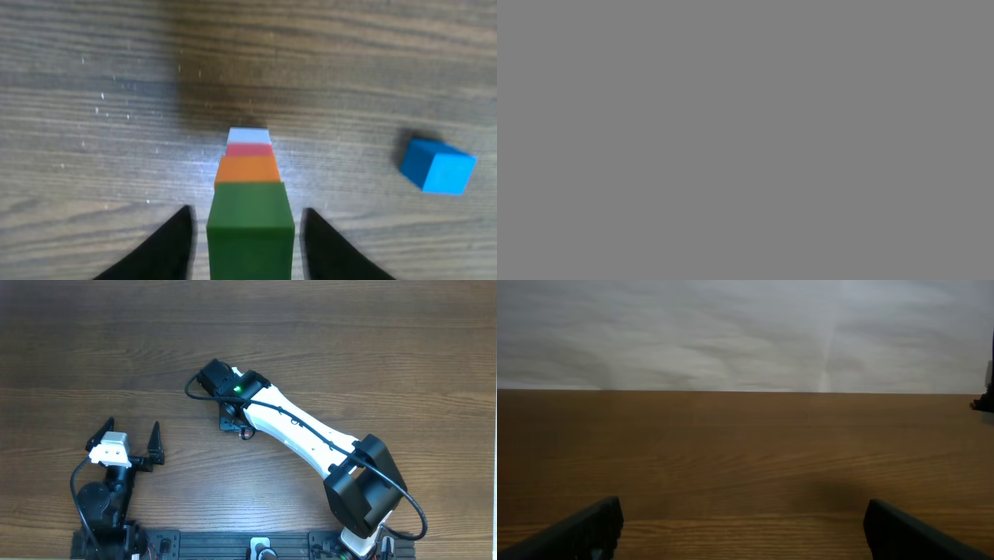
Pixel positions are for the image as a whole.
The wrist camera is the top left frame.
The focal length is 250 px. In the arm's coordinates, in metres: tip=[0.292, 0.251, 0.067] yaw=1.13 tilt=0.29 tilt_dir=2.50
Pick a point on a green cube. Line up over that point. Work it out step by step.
Green cube: pixel (250, 226)
Going straight down, the gripper lands at: (249, 217)
Error right in the image ≈ 0.001 m
Error up in the image ≈ 0.012 m, after correcting for the viewing angle (in raw pixels, the point is below the landing spot)
Image right, in the arm's axes = (cos(yaw), sin(yaw)) = (cos(1.13), sin(1.13)) = (0.427, 0.904)
Image up, in the arm's axes = (-sin(yaw), cos(yaw)) = (-0.904, 0.427)
Move = error right · image right + error up · image up = 0.001 · (0.427, 0.904) + 0.012 · (-0.904, 0.427) = (-0.010, 0.006) m
New position = tip + move = (0.292, 0.251) + (-0.010, 0.006) = (0.282, 0.257) m
Length of the move = √((-0.010)² + 0.006²) = 0.012 m
Lined up to begin with (within 0.02 m)? 0.012 < 0.02, so yes
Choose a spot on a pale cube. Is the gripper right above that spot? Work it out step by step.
Pale cube: pixel (248, 136)
Going straight down, the gripper lands at: (249, 217)
Error right in the image ≈ 0.000 m
Error up in the image ≈ 0.014 m
Image right, in the arm's axes = (cos(yaw), sin(yaw)) = (cos(1.13), sin(1.13)) = (0.427, 0.904)
Image up, in the arm's axes = (-sin(yaw), cos(yaw)) = (-0.904, 0.427)
Move = error right · image right + error up · image up = 0.000 · (0.427, 0.904) + 0.014 · (-0.904, 0.427) = (-0.013, 0.006) m
New position = tip + move = (0.292, 0.251) + (-0.013, 0.006) = (0.279, 0.257) m
Length of the move = √((-0.013)² + 0.006²) = 0.014 m
Lined up (within 0.02 m)? 0.014 < 0.02, so yes
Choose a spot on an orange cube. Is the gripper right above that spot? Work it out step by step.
Orange cube: pixel (248, 168)
Going straight down, the gripper lands at: (249, 217)
Error right in the image ≈ -0.001 m
Error up in the image ≈ 0.013 m
Image right, in the arm's axes = (cos(yaw), sin(yaw)) = (cos(1.13), sin(1.13)) = (0.427, 0.904)
Image up, in the arm's axes = (-sin(yaw), cos(yaw)) = (-0.904, 0.427)
Move = error right · image right + error up · image up = -0.001 · (0.427, 0.904) + 0.013 · (-0.904, 0.427) = (-0.012, 0.005) m
New position = tip + move = (0.292, 0.251) + (-0.012, 0.005) = (0.280, 0.256) m
Length of the move = √((-0.012)² + 0.005²) = 0.013 m
Lined up (within 0.02 m)? 0.013 < 0.02, so yes
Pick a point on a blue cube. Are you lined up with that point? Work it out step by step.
Blue cube: pixel (437, 168)
Going straight down, the gripper lands at: (249, 217)
Error right in the image ≈ 0.113 m
Error up in the image ≈ -0.006 m, after correcting for the viewing angle (in raw pixels, the point is above the landing spot)
Image right, in the arm's axes = (cos(yaw), sin(yaw)) = (cos(1.13), sin(1.13)) = (0.427, 0.904)
Image up, in the arm's axes = (-sin(yaw), cos(yaw)) = (-0.904, 0.427)
Move = error right · image right + error up · image up = 0.113 · (0.427, 0.904) + (-0.006) · (-0.904, 0.427) = (0.054, 0.100) m
New position = tip + move = (0.292, 0.251) + (0.054, 0.100) = (0.346, 0.351) m
Length of the move = √(0.054² + 0.100²) = 0.114 m
Lined up (within 0.02 m)? 0.114 ≥ 0.02, so no
